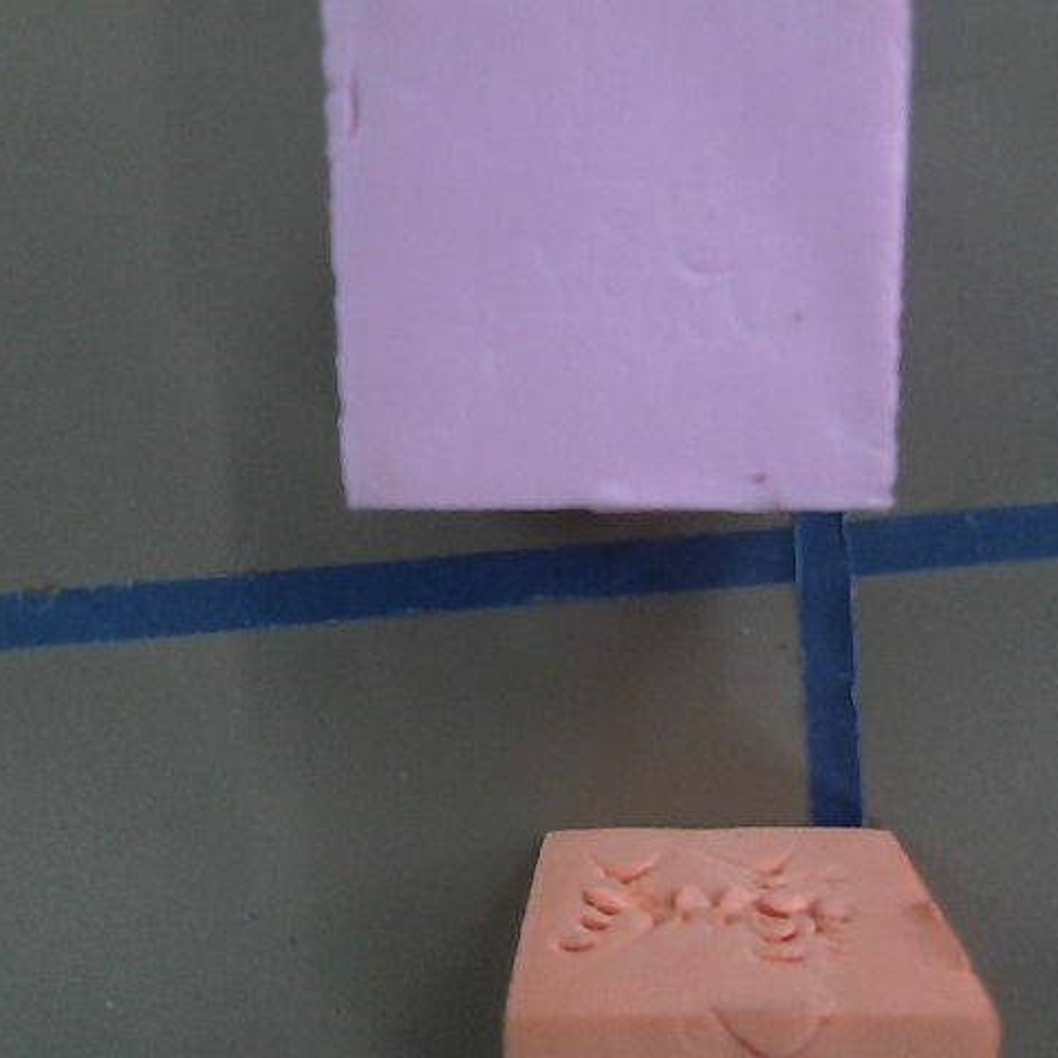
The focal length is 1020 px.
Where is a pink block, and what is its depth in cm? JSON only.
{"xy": [620, 210], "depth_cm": 11.1}
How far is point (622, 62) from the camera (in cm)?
10.9
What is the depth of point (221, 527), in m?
0.173
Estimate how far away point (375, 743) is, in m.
0.179
